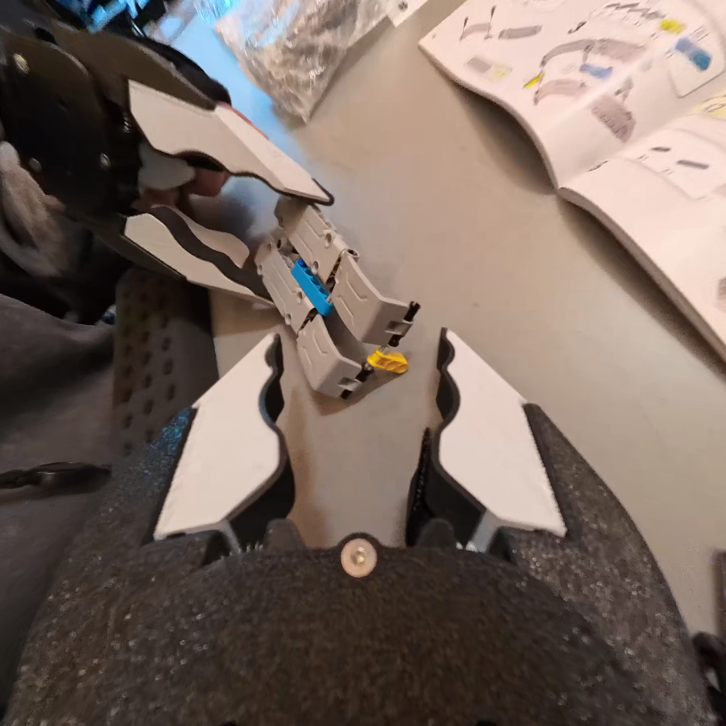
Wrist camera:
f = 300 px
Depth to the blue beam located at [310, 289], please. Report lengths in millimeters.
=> 165 mm.
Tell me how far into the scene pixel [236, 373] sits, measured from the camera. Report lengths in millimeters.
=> 103 mm.
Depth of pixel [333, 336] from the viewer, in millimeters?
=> 188 mm.
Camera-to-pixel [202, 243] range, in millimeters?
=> 192 mm.
